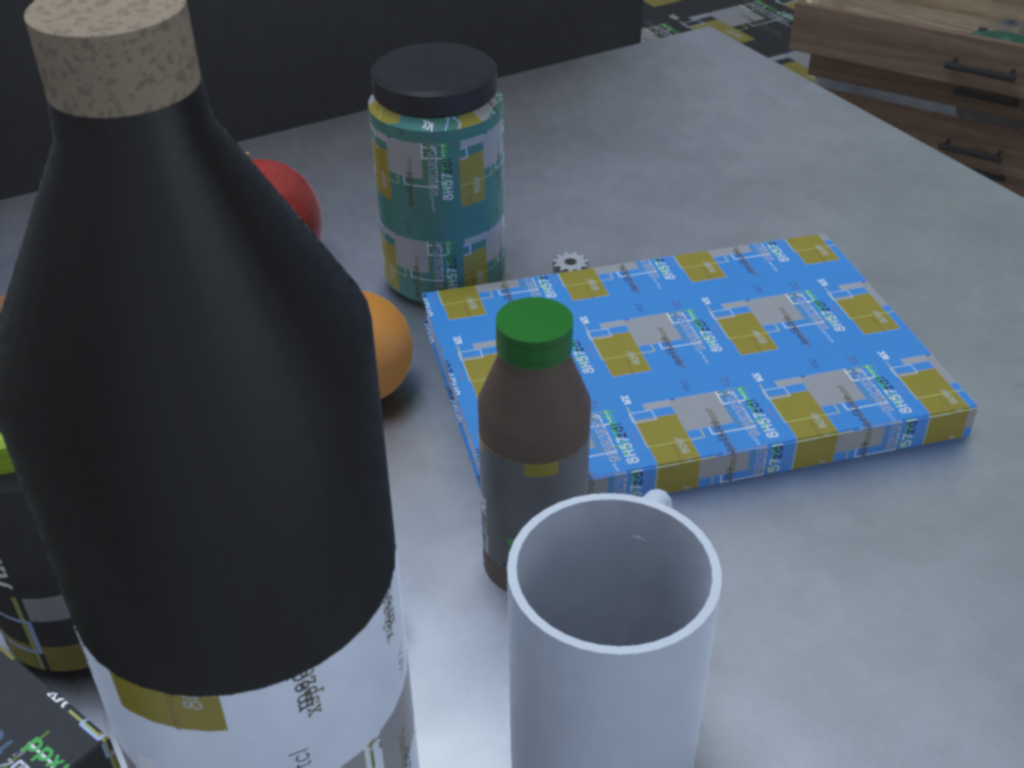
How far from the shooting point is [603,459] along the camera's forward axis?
55.1 cm

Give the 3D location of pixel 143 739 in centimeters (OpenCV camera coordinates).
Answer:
(-9.7, 9.4, 30.6)

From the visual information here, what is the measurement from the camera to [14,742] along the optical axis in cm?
37.3

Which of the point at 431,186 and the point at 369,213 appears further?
the point at 369,213

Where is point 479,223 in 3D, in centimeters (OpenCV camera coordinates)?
(-1.8, -9.0, 65.3)

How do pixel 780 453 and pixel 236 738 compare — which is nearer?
pixel 236 738

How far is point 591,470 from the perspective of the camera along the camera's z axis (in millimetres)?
545

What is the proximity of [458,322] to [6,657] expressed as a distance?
1.009 ft

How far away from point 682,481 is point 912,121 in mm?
1749

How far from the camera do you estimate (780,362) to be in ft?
1.996

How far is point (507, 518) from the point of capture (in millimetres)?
483

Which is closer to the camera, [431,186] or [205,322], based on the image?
[205,322]

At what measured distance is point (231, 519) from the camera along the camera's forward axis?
0.251 metres

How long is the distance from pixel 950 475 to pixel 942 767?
169 millimetres

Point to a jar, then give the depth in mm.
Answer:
(438, 167), 622 mm

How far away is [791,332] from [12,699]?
0.421 meters

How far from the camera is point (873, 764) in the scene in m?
0.444

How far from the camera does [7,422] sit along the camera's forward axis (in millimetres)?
247

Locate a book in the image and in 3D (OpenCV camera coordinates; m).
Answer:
[718,364], at (0.108, -0.010, 0.607)
